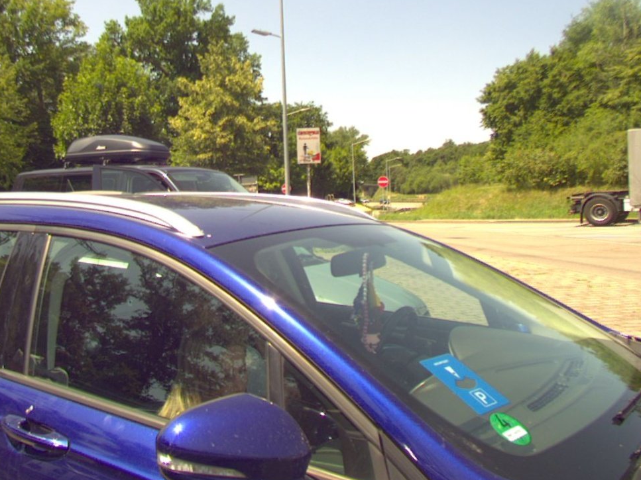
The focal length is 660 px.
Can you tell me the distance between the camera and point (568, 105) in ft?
157

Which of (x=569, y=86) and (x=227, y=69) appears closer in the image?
(x=227, y=69)

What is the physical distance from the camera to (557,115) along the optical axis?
4827 centimetres

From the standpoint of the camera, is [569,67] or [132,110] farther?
[569,67]

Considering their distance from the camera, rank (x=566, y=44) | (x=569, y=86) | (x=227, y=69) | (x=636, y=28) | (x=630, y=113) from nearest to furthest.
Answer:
(x=227, y=69)
(x=630, y=113)
(x=636, y=28)
(x=569, y=86)
(x=566, y=44)

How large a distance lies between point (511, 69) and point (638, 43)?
7942 mm

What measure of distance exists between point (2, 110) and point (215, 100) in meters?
12.1

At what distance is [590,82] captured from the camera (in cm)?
5072

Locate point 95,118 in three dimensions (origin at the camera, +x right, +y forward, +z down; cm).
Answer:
(-1143, 3200, -598)

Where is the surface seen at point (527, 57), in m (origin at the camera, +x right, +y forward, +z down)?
(14.79, 52.00, -13.19)

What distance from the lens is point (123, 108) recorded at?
108 ft

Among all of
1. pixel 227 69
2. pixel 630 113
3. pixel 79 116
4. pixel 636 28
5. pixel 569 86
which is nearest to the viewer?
pixel 227 69

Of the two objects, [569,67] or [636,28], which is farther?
[569,67]

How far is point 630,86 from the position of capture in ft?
137

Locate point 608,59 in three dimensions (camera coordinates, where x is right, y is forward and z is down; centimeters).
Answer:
(1863, 4809, -1184)

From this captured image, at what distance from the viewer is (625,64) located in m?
48.4

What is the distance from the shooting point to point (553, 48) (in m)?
53.2

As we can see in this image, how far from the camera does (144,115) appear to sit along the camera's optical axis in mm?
33464

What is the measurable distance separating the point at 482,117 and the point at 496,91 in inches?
102

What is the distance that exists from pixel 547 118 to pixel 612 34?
6305mm

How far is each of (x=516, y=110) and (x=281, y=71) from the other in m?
28.5

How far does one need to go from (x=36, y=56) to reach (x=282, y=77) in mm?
26071

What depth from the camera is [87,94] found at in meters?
32.8
